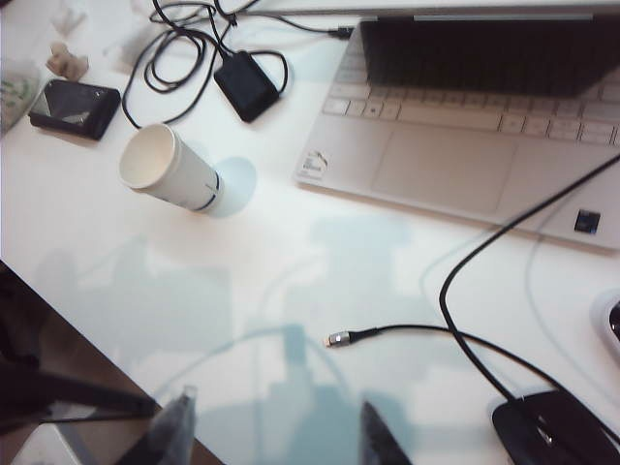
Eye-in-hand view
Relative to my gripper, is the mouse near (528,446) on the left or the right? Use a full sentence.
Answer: In the photo, the mouse near (528,446) is found to the right of the gripper.
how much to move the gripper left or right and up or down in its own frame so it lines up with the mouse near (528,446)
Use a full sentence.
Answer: Aligning the claw with the mouse near (528,446) in the end effector's frame takes 14.0 centimeters to the right and 17.9 centimeters down.
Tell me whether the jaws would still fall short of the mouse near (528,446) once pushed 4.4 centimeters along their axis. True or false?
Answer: true
